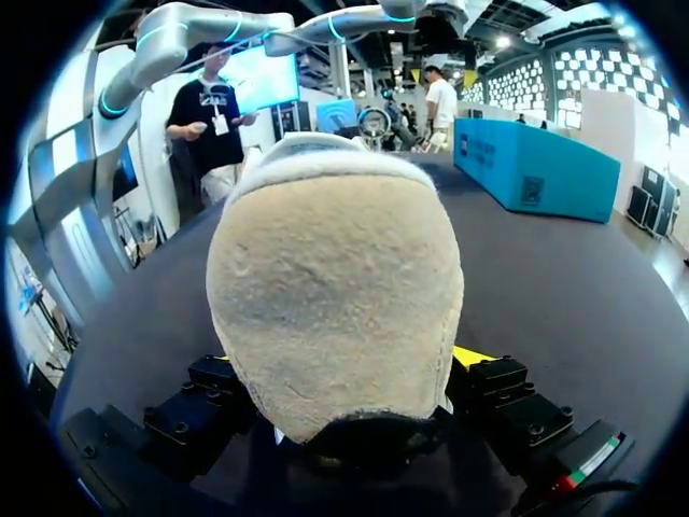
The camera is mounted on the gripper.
Which is nearest the camera out of the spot at pixel (331, 84) and the spot at pixel (519, 264)?
The spot at pixel (519, 264).
Not the pixel distance, the real one: how far is the spot at pixel (553, 253) from the spot at pixel (195, 219) in centimetres?
About 65.3 cm.
I'm trying to figure out how much farther back the spot at pixel (195, 219) is than the spot at pixel (420, 358). Any idea in centimetres?
About 36.1 cm.
I'm trying to figure out if the spot at pixel (393, 103) or the spot at pixel (553, 253) is closer to the camera. Which?
The spot at pixel (553, 253).
what is distance of the spot at pixel (341, 397) to the camera
[centimetres]
About 5.2 cm.
Tell me how far it is between the spot at pixel (331, 84) and the spot at pixel (420, 358). [centimetres]
About 646.3 cm.
Measure the spot at pixel (393, 103) to the spot at pixel (341, 397), straight line. [centimetres]
About 356.1 cm.
